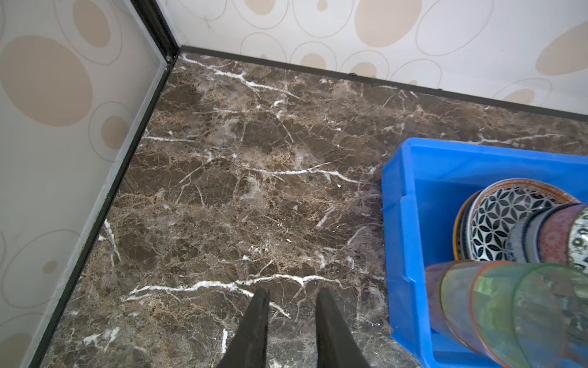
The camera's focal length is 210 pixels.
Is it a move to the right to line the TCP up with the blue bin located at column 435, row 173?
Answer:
yep
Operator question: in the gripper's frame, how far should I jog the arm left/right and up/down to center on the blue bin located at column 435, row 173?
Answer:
right: 0.236m, down: 0.046m
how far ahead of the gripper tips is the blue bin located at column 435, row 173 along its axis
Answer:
0.239m
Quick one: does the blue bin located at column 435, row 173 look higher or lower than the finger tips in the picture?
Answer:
higher
